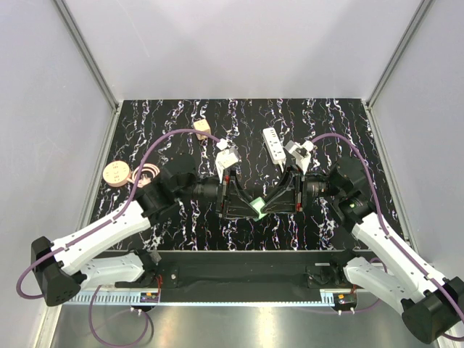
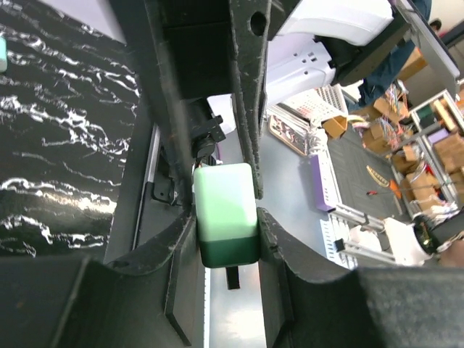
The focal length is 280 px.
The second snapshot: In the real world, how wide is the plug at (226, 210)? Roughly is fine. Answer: Around 0.03 meters across.
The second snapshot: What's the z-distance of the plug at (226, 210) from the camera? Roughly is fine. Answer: Roughly 0.12 meters from the viewpoint.
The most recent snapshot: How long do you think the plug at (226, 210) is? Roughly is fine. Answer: Around 0.04 meters, longest side.
